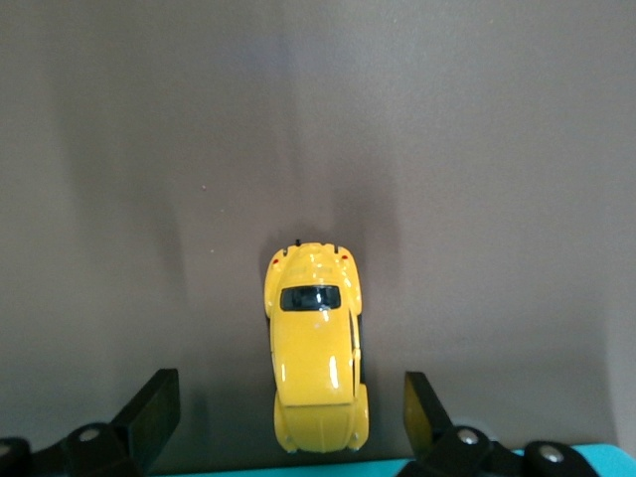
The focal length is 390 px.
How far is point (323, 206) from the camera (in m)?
0.193
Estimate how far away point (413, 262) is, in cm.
19.5
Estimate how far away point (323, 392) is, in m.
0.173
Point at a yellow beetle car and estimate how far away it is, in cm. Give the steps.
Location: (312, 282)
Endpoints: (309, 243), (322, 451)
Apparent span = sqrt((322 - 309)^2 + (451 - 243)^2) = 208 px
True span: about 10.1 cm
Distance from the camera = focal length * true span / apparent span = 390 * 10.1 / 208 = 18.9 cm
